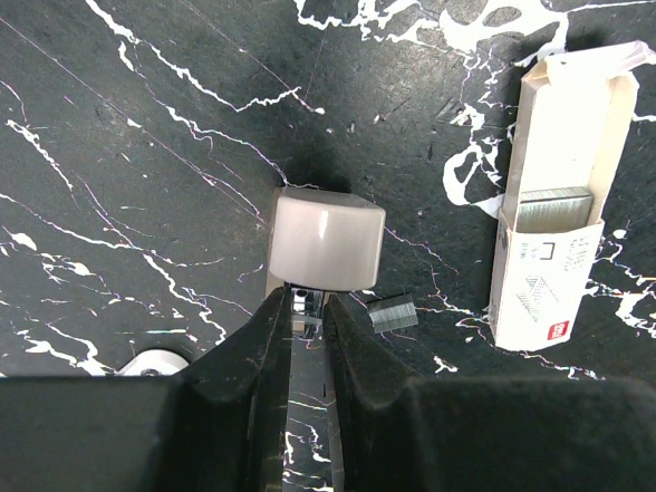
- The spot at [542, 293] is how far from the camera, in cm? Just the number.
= 15.4
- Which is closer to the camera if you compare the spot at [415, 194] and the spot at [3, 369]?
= spot at [415, 194]
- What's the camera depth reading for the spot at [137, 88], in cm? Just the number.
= 12.9
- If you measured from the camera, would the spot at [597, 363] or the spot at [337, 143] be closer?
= spot at [337, 143]
